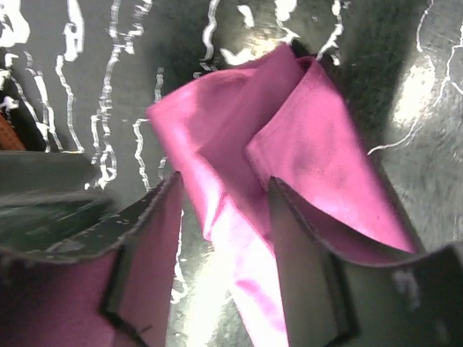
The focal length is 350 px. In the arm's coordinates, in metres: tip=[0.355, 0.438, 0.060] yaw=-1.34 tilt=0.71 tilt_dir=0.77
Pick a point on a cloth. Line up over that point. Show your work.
Cloth: at (264, 117)
Going straight down, the gripper lands at: (232, 174)
Error right in the image ≈ 0.011 m
Error up in the image ≈ 0.025 m
Image right, in the arm's axes = (cos(yaw), sin(yaw)) = (cos(-1.34), sin(-1.34)) = (0.229, -0.973)
Image up, in the arm's axes = (-sin(yaw), cos(yaw)) = (0.973, 0.229)
Move = error right * image right + error up * image up = 0.011 * (0.229, -0.973) + 0.025 * (0.973, 0.229) = (0.027, -0.005) m
Goal = tip + move = (0.355, 0.438) + (0.027, -0.005) = (0.382, 0.433) m
Distance to move = sqrt(0.027^2 + (-0.005)^2) = 0.027 m
Already lined up (within 0.02 m)? 0.027 >= 0.02, so no
